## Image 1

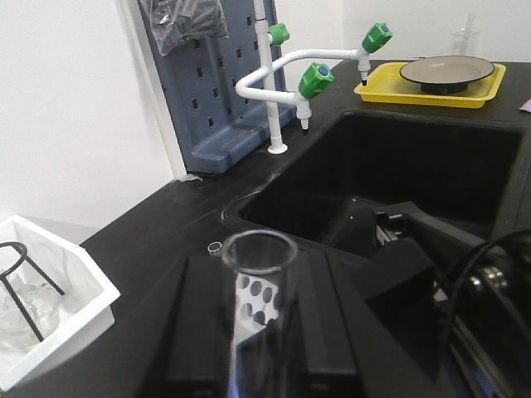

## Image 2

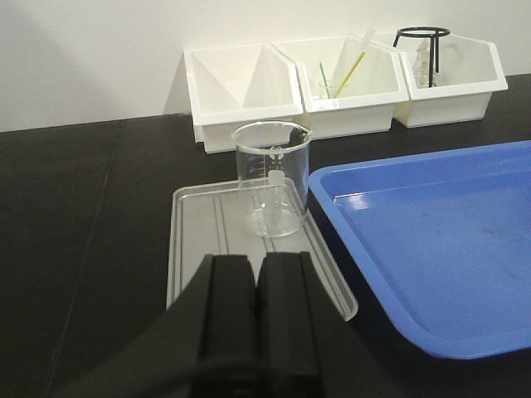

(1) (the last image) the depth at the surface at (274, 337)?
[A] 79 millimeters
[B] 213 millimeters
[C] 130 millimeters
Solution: A
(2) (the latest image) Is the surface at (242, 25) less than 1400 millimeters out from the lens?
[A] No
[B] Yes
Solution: B
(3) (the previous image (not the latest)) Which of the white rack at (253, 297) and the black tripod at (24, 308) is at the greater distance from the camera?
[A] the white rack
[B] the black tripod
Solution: B
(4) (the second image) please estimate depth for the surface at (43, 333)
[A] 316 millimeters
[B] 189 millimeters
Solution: A
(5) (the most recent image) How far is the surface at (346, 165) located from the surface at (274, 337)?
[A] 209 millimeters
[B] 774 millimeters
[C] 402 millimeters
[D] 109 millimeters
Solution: C
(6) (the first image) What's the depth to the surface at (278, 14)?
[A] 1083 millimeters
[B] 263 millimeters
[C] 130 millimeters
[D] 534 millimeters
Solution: A
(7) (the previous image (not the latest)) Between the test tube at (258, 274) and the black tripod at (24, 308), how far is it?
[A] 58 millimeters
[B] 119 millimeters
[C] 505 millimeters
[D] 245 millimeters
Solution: C
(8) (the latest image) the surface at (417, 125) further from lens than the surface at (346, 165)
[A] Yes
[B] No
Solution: A
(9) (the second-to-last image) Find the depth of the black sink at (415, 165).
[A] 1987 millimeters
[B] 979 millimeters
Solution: B
